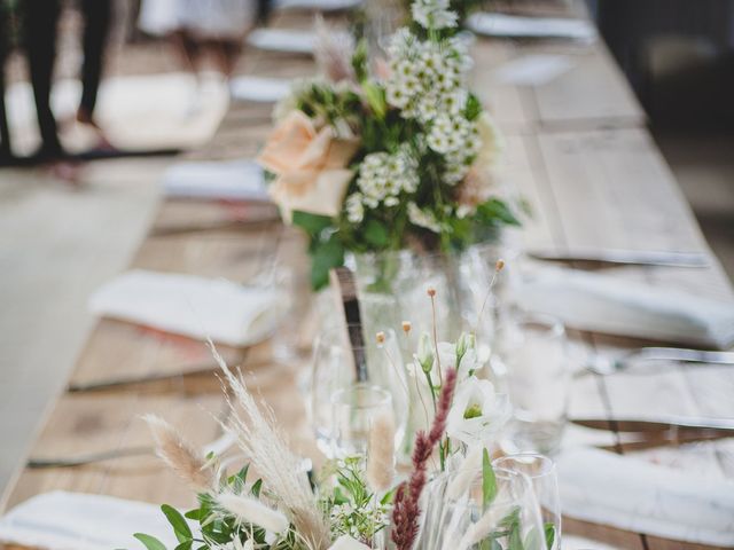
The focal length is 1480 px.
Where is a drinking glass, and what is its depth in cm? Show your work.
Position in the image: (533, 380)
Edge pixels: (529, 313), (537, 452)
Size in pixels = √((537 - 529)² + (452 - 313)²) = 139 px
Real size ≈ 12.3 cm
Depth = focal length × real size / size in pixels = 1480 × 12.3 / 139 = 131.0 cm
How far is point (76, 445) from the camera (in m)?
1.332
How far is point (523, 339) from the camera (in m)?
1.348
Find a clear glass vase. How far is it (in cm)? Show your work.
Position in the image: (412, 284)
Edge pixels: (357, 289), (490, 292)
Size in pixels = √((490 - 357)² + (292 - 289)²) = 133 px
Real size ≈ 12.2 cm
Depth = focal length × real size / size in pixels = 1480 × 12.2 / 133 = 135.8 cm
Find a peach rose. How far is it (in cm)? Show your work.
Position in the image: (307, 166)
Edge pixels: (290, 114), (323, 214)
Size in pixels = √((323 - 290)² + (214 - 114)²) = 105 px
Real size ≈ 9.7 cm
Depth = focal length × real size / size in pixels = 1480 × 9.7 / 105 = 136.7 cm
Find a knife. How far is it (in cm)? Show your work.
Position in the image: (623, 256)
Edge pixels: (526, 251), (708, 260)
Size in pixels = √((708 - 526)² + (260 - 251)²) = 182 px
Real size ≈ 20.3 cm
Depth = focal length × real size / size in pixels = 1480 × 20.3 / 182 = 165.1 cm
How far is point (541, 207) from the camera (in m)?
1.856
